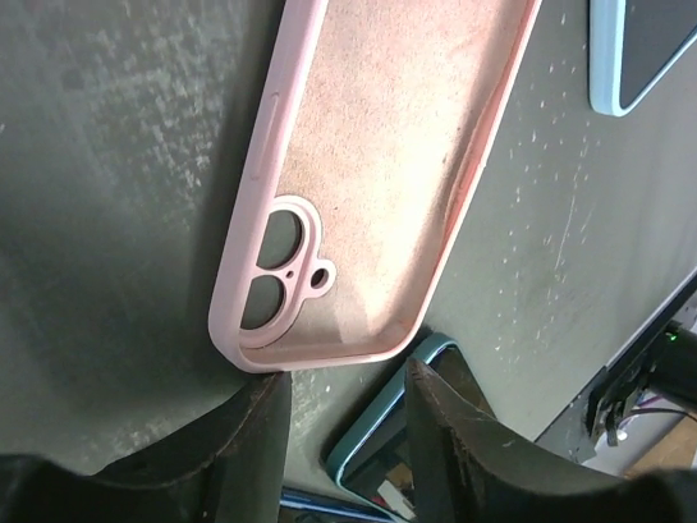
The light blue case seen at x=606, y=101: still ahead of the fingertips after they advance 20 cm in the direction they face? No
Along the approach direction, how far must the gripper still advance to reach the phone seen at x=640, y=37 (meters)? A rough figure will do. 0.12
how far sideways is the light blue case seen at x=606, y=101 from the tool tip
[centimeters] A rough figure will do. right: 10
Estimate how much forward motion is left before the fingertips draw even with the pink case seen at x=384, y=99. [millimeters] 41
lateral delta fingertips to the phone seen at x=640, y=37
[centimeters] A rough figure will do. right: 11
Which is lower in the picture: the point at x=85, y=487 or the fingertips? The point at x=85, y=487
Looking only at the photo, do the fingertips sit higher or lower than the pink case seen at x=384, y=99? Lower
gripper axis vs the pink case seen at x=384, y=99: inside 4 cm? No
